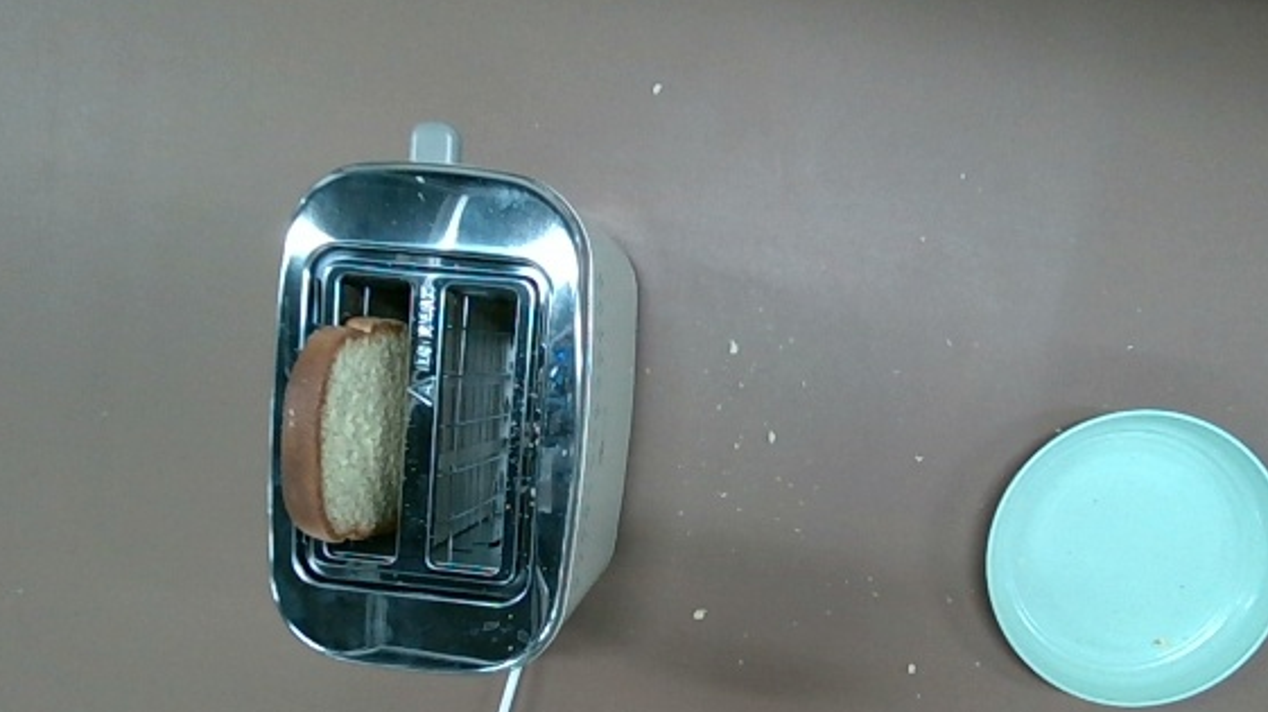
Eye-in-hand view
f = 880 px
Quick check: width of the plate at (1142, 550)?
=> about 200 millimeters
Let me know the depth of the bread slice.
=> about 397 millimeters
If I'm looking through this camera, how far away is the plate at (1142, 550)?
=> about 587 millimeters
